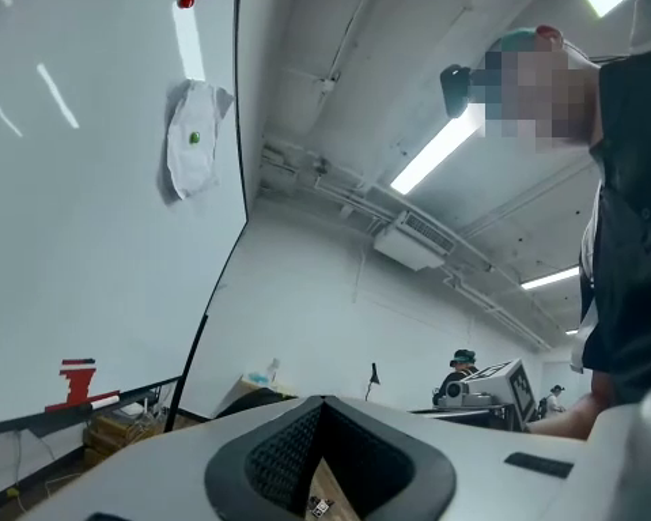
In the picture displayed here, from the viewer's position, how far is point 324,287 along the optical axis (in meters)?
2.716

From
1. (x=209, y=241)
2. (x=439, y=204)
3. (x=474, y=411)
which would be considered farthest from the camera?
(x=439, y=204)

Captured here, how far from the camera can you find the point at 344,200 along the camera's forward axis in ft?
9.054

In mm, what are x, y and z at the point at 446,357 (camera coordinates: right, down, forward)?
(2090, 1581, 2976)

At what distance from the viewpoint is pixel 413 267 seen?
10.166ft

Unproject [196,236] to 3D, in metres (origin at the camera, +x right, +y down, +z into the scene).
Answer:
(-0.429, -0.093, 0.625)

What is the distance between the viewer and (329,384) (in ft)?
7.385

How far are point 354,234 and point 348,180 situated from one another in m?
0.912

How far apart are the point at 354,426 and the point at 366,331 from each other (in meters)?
2.817

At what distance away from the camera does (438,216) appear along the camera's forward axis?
8.897ft

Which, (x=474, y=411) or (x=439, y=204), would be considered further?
(x=439, y=204)

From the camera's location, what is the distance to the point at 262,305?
237.0 cm

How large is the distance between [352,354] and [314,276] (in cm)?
115.2

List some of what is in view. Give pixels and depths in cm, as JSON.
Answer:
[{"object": "small green magnet", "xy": [193, 138], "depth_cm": 43.5}]

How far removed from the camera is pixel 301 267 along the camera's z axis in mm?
2719

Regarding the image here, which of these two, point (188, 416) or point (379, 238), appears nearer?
point (188, 416)

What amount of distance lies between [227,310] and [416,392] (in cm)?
292.4

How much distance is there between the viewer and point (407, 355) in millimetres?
2742
